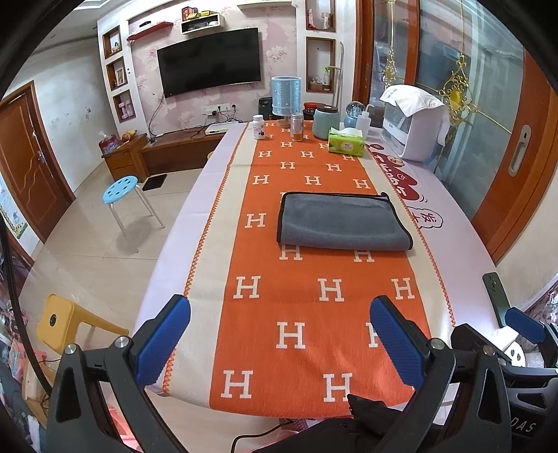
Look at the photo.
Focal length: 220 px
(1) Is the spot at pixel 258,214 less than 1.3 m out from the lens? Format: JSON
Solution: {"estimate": true}
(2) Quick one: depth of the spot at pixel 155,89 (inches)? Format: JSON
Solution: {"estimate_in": 67.4}
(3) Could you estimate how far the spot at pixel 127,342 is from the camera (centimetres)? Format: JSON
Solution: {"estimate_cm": 6.2}
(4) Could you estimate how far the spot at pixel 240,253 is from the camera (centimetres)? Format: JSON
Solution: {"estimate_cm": 43.1}
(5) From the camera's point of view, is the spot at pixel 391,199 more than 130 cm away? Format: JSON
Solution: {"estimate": false}
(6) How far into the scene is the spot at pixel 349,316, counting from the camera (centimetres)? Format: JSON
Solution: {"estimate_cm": 33.0}
